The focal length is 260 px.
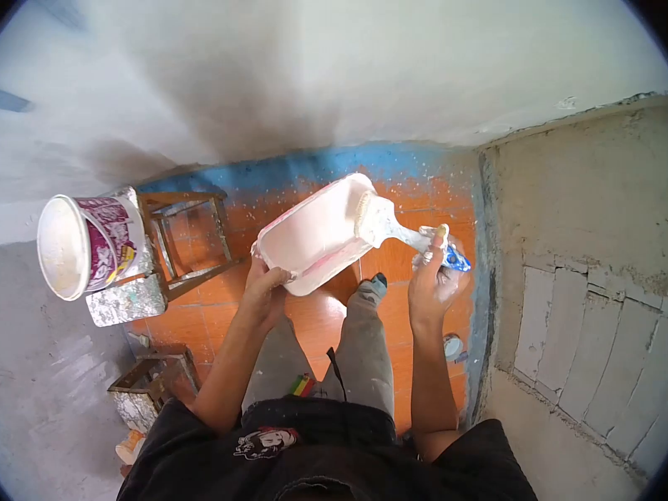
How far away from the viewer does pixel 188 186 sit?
1.148 meters

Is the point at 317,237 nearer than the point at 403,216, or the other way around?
the point at 317,237

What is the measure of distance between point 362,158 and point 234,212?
65.6 cm

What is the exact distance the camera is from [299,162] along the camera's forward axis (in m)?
1.166

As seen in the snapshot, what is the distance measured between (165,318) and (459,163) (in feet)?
5.947

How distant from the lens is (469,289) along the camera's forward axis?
1302 mm

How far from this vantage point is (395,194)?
121.0cm

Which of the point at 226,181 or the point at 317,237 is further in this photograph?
the point at 226,181

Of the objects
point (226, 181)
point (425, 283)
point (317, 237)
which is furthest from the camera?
point (226, 181)

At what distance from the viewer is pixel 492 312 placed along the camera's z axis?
1.319 meters

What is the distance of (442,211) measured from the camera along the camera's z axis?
49.21 inches

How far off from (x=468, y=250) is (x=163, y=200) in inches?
55.87

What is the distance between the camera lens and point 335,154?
3.822ft

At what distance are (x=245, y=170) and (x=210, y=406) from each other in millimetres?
1075

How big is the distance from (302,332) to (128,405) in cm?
100.1

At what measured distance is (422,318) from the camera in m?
0.302

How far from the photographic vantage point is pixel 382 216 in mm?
336

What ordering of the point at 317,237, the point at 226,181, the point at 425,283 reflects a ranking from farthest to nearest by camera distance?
1. the point at 226,181
2. the point at 317,237
3. the point at 425,283

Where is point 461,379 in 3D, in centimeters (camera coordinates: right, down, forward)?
(85.9, 84.4, 140.3)

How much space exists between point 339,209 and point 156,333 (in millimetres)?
1376

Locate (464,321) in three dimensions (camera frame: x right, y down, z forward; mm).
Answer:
(772, 410, 1328)

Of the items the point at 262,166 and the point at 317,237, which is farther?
the point at 262,166

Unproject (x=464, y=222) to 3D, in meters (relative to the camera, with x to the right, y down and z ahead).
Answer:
(0.706, -0.154, 1.259)
